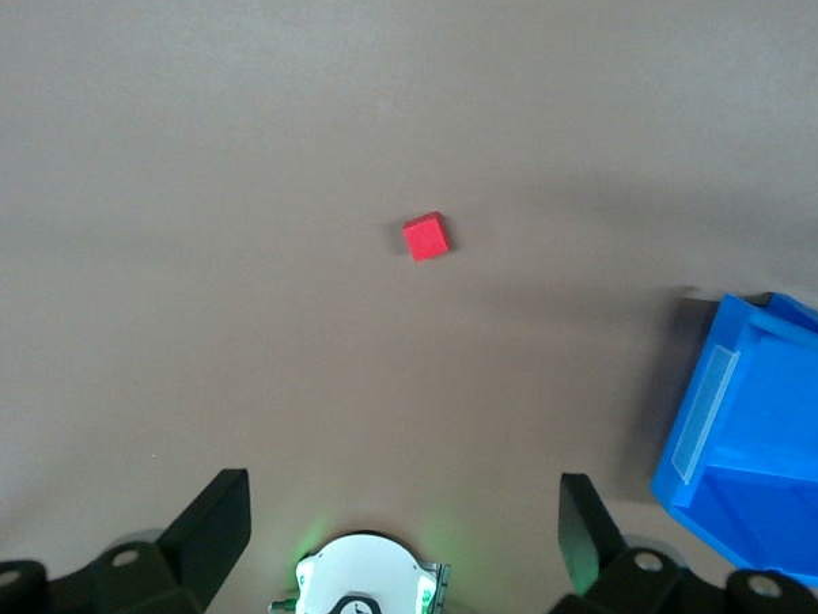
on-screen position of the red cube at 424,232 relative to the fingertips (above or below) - above
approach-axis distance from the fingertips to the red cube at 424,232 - 36.0 cm
